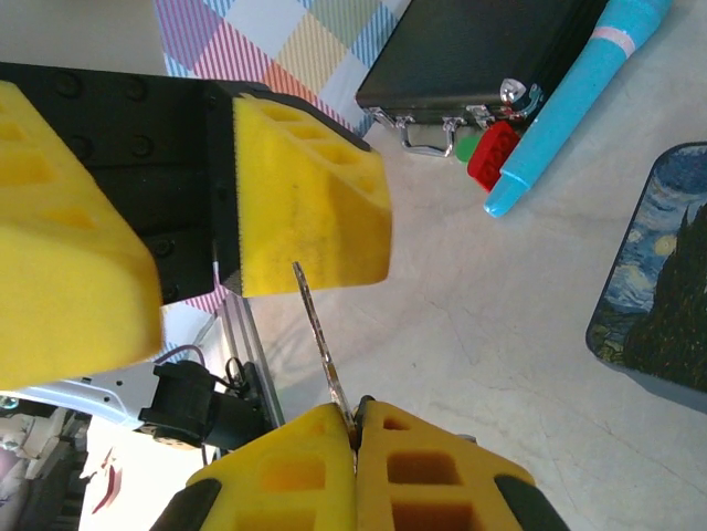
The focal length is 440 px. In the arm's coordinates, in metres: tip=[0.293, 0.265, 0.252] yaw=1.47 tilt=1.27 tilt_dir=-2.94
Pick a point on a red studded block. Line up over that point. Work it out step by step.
Red studded block: pixel (499, 141)
Spot straight below the gripper: (355, 430)
Offset right in the image ≈ -0.002 m
Offset up in the image ≈ 0.324 m
Image right, in the arm's axes = (cos(yaw), sin(yaw)) = (cos(1.47), sin(1.47)) = (0.101, 0.995)
Image up, in the arm's axes = (-sin(yaw), cos(yaw)) = (-0.995, 0.101)
Move = offset right × image right + offset up × image up = -0.002 × (0.101, 0.995) + 0.324 × (-0.995, 0.101) = (-0.323, 0.031) m
New position = tip + move = (0.293, 0.265) + (-0.323, 0.031) = (-0.030, 0.296) m
Length of the move = √((-0.323)² + 0.031²) = 0.324 m
Already lined up (within 0.02 m)? 0.324 ≥ 0.02, so no
